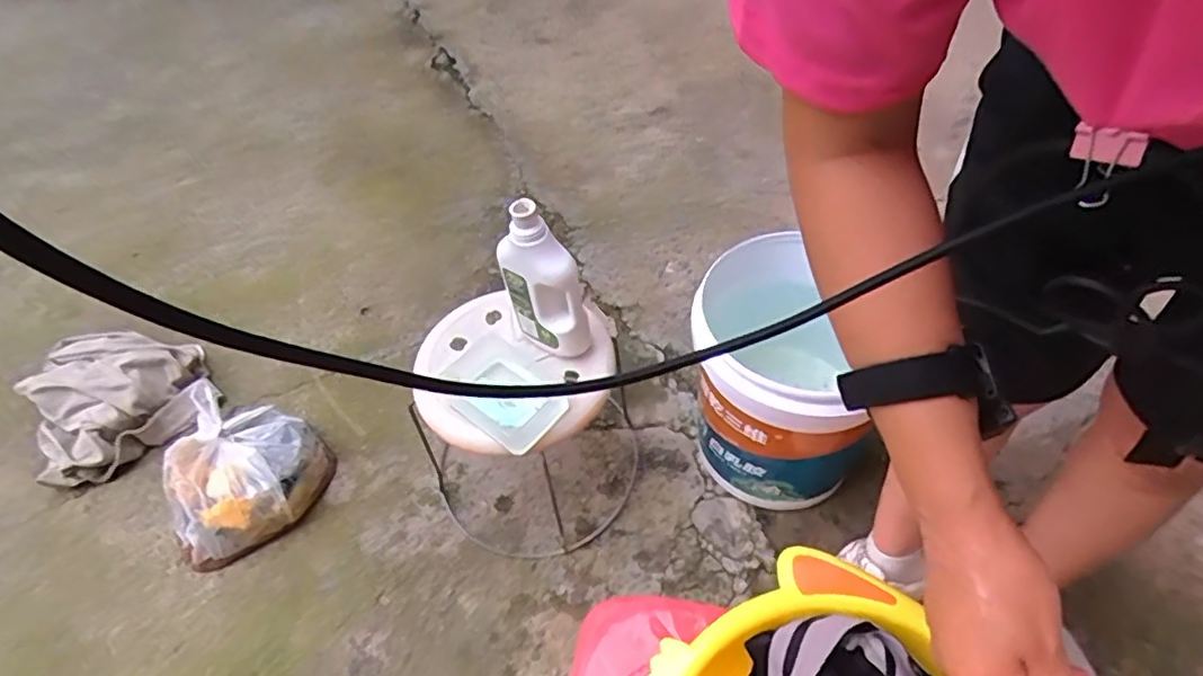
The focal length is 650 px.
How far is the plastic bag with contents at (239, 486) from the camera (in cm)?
111.5
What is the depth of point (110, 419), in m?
1.188
